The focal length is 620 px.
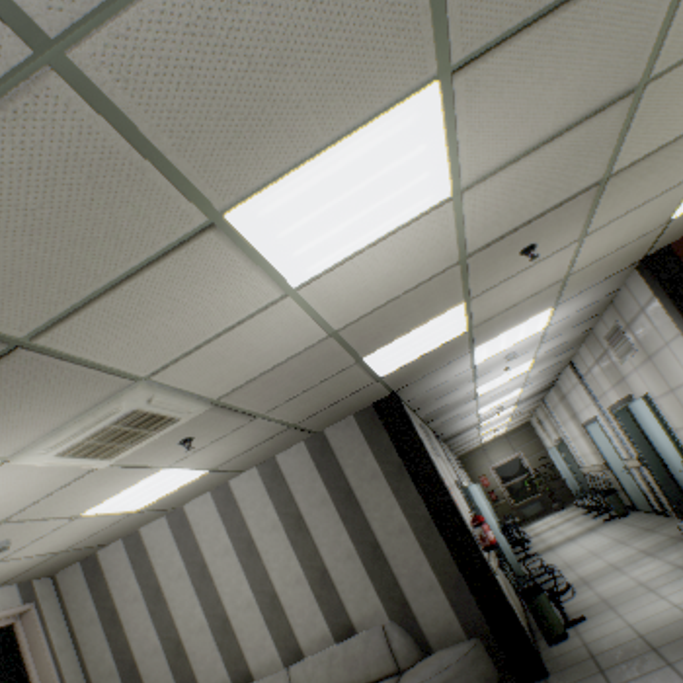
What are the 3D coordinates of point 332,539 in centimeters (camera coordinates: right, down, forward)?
(-12, 228, 701)

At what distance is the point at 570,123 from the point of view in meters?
3.26

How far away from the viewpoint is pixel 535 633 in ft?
26.3

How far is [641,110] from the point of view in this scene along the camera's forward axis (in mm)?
3525

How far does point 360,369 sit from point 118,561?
4.32 m

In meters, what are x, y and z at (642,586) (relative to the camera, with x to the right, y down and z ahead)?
(3.72, 3.08, 7.90)

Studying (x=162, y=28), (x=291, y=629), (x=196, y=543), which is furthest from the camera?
(x=196, y=543)

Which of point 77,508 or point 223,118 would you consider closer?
point 223,118

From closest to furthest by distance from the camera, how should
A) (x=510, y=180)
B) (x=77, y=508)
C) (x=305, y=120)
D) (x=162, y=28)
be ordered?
(x=162, y=28), (x=305, y=120), (x=510, y=180), (x=77, y=508)

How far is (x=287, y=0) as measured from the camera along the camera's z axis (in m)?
1.75

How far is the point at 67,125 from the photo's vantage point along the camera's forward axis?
1.73 metres

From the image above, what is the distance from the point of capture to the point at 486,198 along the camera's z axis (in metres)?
3.57

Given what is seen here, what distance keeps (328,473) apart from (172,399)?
3612 millimetres

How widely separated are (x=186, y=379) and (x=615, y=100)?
109 inches

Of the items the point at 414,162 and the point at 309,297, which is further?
the point at 309,297

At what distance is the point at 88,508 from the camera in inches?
216

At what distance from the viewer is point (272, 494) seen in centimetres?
727

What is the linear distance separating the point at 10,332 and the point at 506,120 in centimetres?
232

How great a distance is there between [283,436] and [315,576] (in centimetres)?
174

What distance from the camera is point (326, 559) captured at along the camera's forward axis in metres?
6.97

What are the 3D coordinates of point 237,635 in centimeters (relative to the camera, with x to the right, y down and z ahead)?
(-123, 344, 699)

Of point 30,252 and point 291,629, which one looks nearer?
point 30,252

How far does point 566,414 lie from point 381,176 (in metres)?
14.5
